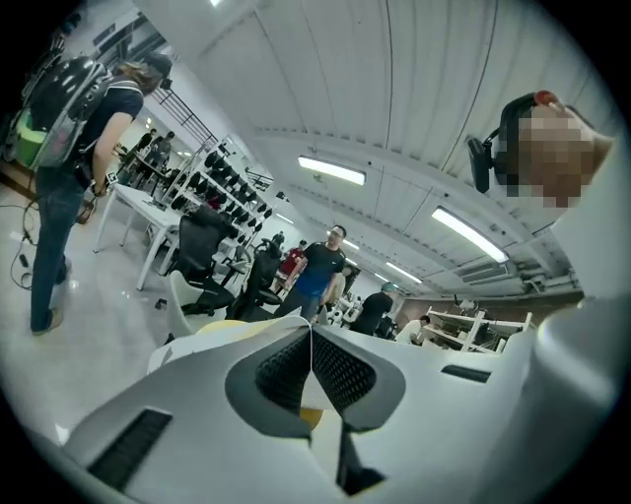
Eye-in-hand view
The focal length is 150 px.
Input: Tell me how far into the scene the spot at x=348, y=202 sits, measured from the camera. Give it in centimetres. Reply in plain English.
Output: Along the camera's viewing axis, the spot at x=348, y=202 is 334.0 centimetres out.
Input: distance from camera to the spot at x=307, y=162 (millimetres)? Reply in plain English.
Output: The camera is separated from the spot at x=307, y=162 by 2225 millimetres.
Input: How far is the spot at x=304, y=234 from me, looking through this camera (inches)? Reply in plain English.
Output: Looking through the camera, the spot at x=304, y=234 is about 238.1 inches away.
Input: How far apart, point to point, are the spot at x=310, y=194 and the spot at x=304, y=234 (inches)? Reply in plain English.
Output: The spot at x=310, y=194 and the spot at x=304, y=234 are 88.3 inches apart.
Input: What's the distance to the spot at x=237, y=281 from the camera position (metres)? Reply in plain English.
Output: From the lens, the spot at x=237, y=281 is about 3.004 metres away.
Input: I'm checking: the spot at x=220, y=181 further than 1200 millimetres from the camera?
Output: yes
